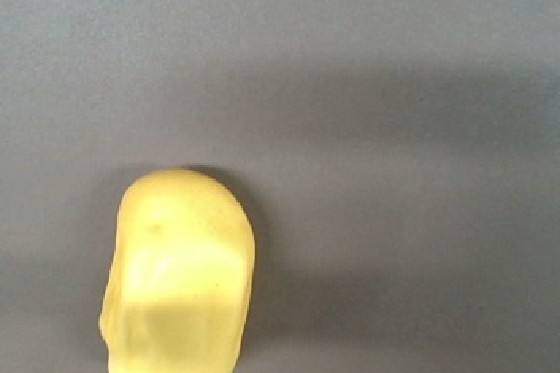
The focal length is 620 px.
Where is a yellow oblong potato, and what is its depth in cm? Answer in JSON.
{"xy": [178, 286], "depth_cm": 21.5}
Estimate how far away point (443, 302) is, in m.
0.261
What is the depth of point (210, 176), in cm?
25.1
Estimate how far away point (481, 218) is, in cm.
25.2
